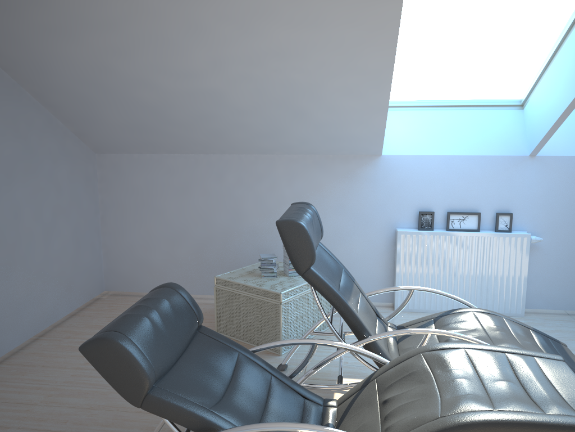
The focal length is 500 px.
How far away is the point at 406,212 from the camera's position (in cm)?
479

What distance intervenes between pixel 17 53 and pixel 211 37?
1458mm

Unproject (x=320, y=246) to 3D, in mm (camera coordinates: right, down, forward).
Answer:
(227, 204, 3381)

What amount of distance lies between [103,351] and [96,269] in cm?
352

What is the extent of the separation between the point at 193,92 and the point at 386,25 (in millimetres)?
1596

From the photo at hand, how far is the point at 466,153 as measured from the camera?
4.64m

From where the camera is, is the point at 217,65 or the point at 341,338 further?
the point at 217,65

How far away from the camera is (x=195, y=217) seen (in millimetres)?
5086

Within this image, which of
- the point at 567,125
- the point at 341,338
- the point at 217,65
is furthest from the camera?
the point at 567,125

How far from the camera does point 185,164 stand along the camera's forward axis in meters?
5.01

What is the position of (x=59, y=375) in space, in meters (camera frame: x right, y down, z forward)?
(-1.64, 1.15, 3.58)

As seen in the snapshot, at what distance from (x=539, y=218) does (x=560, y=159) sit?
1.85ft

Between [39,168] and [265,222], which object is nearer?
[39,168]

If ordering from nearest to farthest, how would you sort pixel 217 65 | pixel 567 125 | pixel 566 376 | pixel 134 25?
pixel 566 376 → pixel 134 25 → pixel 217 65 → pixel 567 125

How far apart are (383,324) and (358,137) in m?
1.80

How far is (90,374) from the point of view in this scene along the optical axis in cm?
359

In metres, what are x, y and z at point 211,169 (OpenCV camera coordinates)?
(-0.76, -0.47, 4.98)

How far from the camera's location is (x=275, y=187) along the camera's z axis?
492 cm

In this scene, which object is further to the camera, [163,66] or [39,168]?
[39,168]

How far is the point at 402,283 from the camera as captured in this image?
478 cm

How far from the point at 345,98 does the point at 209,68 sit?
3.44 feet

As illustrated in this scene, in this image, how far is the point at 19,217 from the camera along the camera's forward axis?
3.96 meters

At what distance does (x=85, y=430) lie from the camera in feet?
9.58
